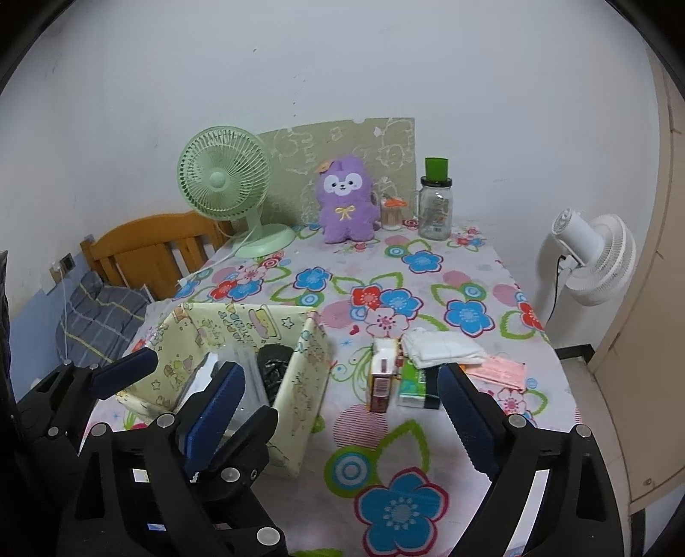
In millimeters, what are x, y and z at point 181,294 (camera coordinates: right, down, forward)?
(-359, 2, 518)

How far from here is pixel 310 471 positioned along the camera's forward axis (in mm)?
216

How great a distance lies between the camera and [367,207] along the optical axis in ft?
1.915

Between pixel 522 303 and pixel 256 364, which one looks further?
pixel 522 303

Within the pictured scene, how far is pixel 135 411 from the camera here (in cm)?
18.8

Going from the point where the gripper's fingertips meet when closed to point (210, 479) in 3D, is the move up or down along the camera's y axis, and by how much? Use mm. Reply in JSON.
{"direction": "down", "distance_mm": 28}

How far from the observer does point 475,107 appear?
482 mm

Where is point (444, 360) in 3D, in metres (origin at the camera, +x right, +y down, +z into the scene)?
(0.112, 0.071, 0.261)

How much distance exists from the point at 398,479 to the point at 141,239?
1075 mm

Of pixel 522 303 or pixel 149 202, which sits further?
pixel 149 202

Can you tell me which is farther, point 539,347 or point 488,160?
point 488,160

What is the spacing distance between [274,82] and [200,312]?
60.4 cm

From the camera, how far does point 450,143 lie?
1.826 feet

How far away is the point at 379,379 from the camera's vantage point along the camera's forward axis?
0.225 meters

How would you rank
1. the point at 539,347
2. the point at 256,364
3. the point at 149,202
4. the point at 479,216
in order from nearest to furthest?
the point at 256,364
the point at 539,347
the point at 479,216
the point at 149,202

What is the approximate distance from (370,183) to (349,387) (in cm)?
48.1

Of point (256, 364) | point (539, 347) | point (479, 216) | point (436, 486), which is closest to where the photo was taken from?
point (436, 486)

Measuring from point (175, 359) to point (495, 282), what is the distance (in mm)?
524

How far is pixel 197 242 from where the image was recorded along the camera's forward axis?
0.784 m

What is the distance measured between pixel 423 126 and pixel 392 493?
717 millimetres

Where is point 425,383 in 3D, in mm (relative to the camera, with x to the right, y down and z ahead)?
(91, 96, 260)

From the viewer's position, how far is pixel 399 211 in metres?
0.615

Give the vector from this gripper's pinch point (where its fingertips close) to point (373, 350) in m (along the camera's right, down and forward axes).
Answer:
(0.031, 0.018, 0.119)

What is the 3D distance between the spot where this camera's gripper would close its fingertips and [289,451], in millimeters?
116

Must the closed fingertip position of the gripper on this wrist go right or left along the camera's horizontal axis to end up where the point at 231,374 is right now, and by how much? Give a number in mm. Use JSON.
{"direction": "left", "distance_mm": 46}

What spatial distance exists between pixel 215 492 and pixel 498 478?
8.5cm

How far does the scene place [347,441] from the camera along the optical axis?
241 mm
